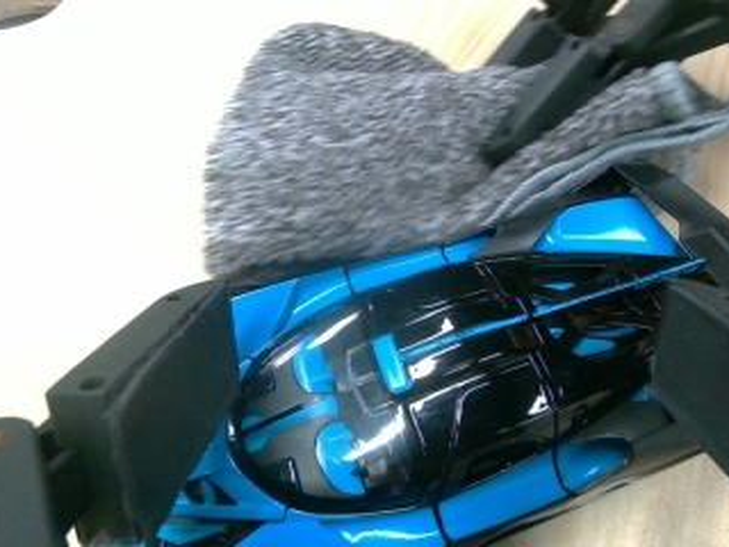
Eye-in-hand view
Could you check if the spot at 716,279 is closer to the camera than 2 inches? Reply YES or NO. NO.
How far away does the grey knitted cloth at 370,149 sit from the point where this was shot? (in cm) 12.2 centimetres.
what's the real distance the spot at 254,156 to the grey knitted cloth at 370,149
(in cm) 2.8 centimetres.
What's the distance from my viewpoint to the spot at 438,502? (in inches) 3.4 inches.
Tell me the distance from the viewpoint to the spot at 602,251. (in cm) 11.3 centimetres.
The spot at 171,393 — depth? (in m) 0.070 metres.
